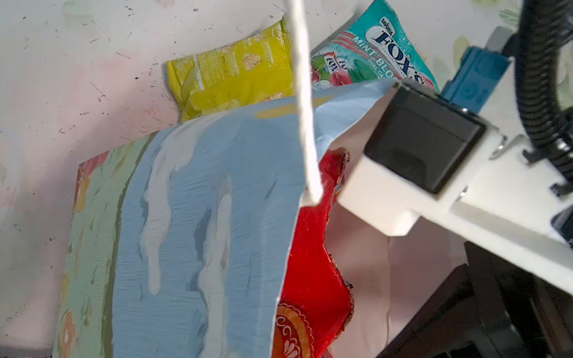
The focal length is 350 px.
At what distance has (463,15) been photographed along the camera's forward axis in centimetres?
52.3

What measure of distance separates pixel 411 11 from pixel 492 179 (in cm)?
44.0

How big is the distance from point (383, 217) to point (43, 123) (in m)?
0.402

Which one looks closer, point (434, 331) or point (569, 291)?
point (569, 291)

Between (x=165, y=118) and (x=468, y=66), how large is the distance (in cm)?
33.9

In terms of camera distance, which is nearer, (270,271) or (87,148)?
(270,271)

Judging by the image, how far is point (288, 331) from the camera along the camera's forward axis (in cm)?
21.8

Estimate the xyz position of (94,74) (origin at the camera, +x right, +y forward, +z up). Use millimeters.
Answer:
(-223, 413, 110)

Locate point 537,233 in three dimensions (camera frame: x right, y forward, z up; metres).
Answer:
(0.082, 0.126, -0.018)

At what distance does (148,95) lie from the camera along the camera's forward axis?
1.362ft

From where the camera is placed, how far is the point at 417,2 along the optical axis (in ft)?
1.701

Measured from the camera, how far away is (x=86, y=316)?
184mm

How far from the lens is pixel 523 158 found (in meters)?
0.120

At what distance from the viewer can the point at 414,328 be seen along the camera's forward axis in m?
0.167

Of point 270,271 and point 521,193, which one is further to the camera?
point 521,193

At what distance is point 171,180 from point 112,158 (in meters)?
0.091

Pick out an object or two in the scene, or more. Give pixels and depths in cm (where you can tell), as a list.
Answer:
- teal pack (372, 42): 45.1 cm
- bag (183, 267): 13.5 cm
- white cord handle (296, 50)
- yellow pack (231, 71): 39.1 cm

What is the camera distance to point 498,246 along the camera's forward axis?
0.393 feet
